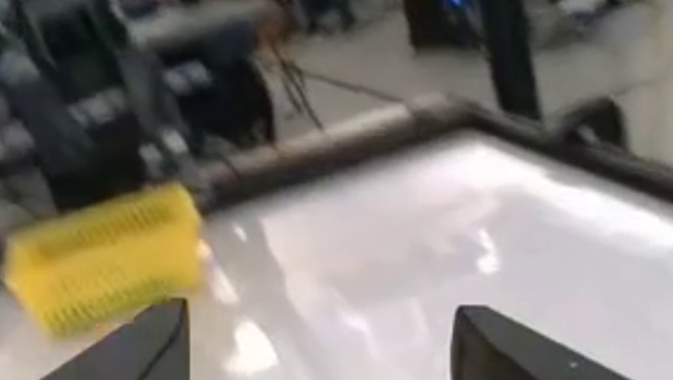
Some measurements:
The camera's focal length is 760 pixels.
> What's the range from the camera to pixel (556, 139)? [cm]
75.5 cm
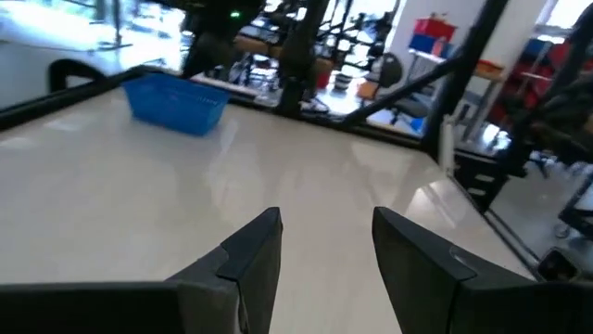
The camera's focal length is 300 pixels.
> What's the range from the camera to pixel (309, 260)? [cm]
34.5 cm
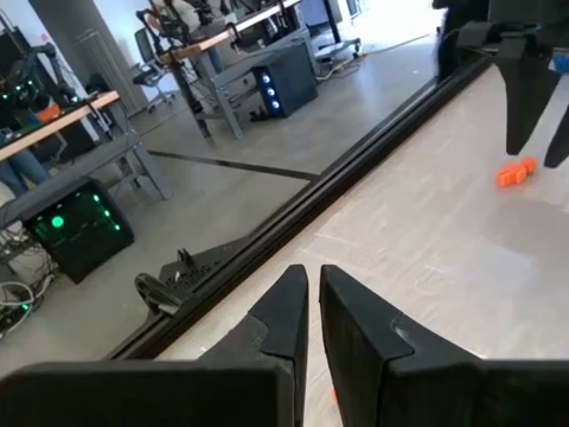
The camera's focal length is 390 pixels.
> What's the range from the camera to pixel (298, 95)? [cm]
345.1 cm
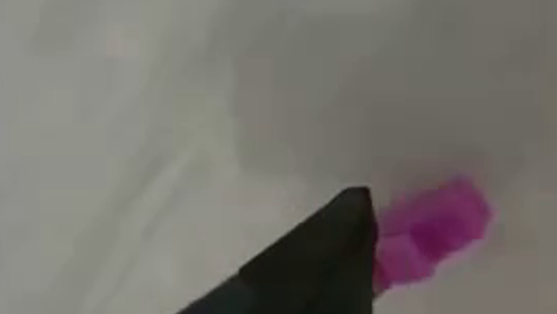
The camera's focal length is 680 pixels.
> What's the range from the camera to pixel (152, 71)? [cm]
13.9 cm
